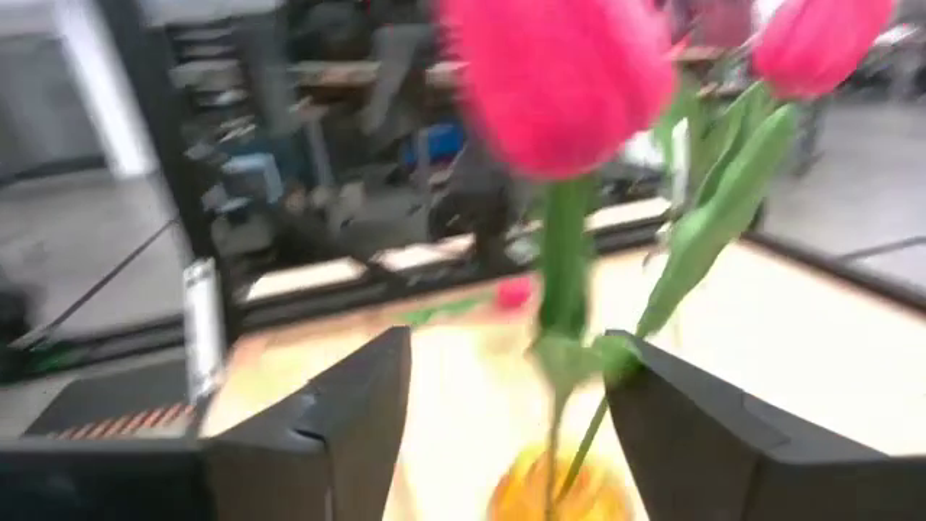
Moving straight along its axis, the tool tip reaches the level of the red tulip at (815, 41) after 8.2cm.
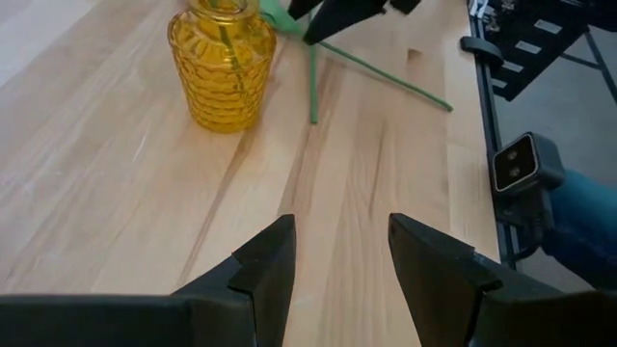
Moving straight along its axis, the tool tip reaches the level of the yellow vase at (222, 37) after 11.7cm.
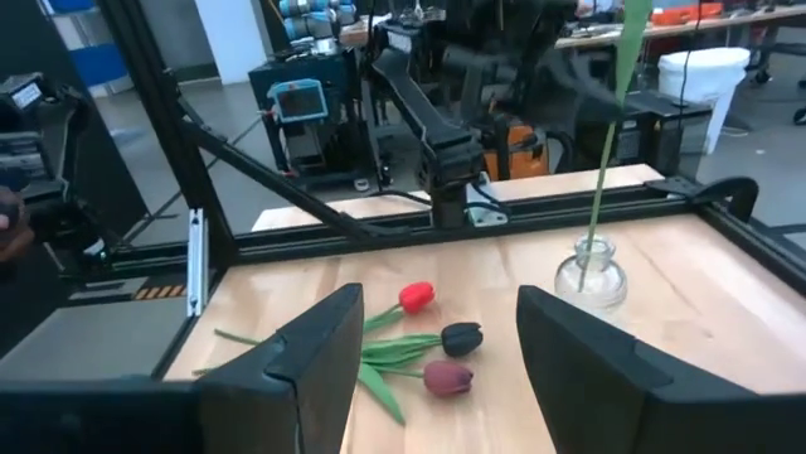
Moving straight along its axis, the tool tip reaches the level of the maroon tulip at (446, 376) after 21.6cm.
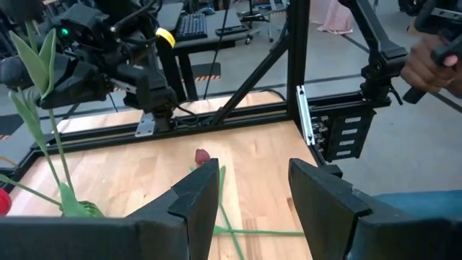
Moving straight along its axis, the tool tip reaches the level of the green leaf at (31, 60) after 16.8cm.
